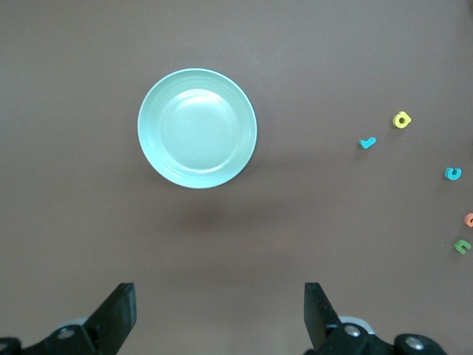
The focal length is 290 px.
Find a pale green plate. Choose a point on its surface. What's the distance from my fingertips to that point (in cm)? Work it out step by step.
Where the fingertips would meet: at (220, 289), depth ~ 16.4 cm
Pale green plate: at (197, 129), depth ~ 49.2 cm
Ahead = object depth - fingertip depth = 49.2 - 16.4 = 32.8 cm
Right of the fingertips ~ -6.0 cm
Down from the fingertips ~ -15.0 cm
Distance = sqrt(ahead**2 + right**2 + down**2) = sqrt(32.8**2 + (-6.0)**2 + (-15.0)**2) = 36.6 cm
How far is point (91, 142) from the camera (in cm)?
50.0
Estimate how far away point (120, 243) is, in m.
0.547
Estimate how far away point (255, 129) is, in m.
0.474
